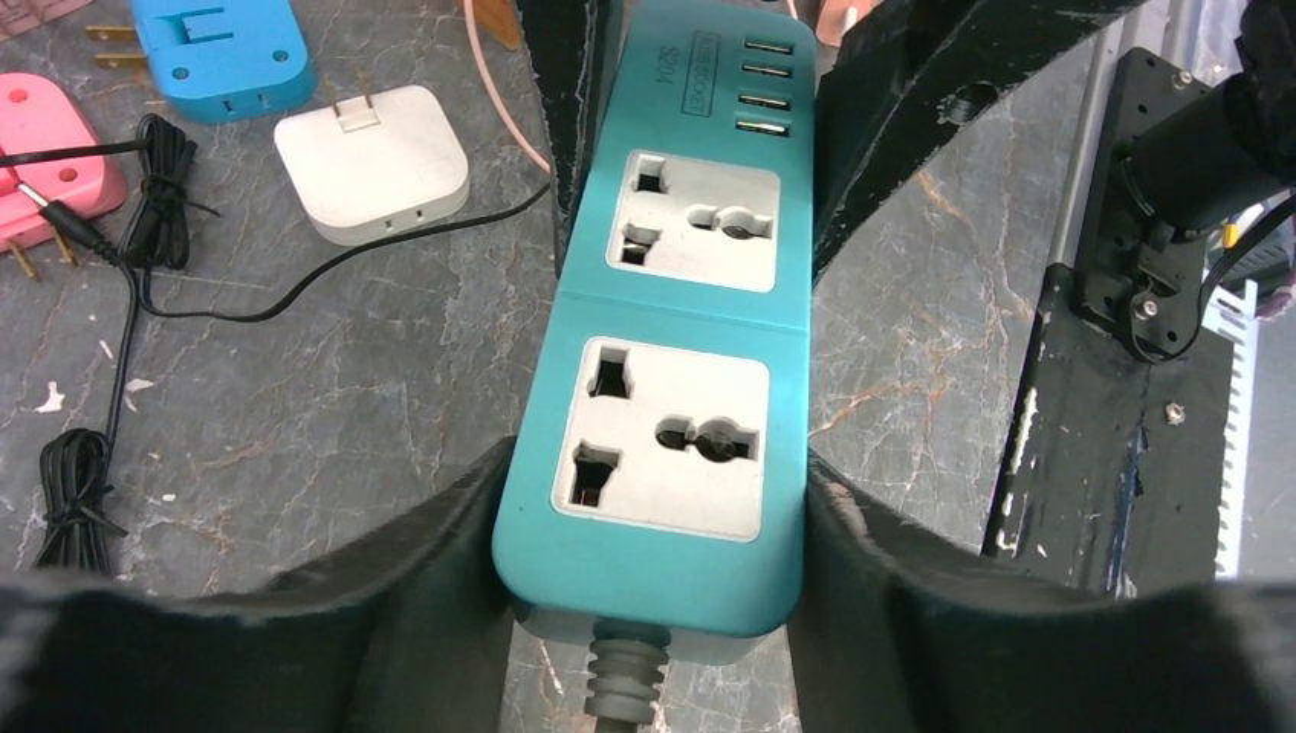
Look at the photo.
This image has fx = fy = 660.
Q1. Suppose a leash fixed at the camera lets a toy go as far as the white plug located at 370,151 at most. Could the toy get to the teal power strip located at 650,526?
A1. yes

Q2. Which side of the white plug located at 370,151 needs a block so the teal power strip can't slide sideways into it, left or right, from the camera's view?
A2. right

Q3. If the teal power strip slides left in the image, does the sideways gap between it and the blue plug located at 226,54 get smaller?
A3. yes

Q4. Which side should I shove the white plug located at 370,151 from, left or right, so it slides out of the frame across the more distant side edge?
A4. left

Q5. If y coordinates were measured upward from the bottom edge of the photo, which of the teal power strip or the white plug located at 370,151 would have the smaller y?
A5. the teal power strip

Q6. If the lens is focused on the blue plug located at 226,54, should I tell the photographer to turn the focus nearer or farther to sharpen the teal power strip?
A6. nearer

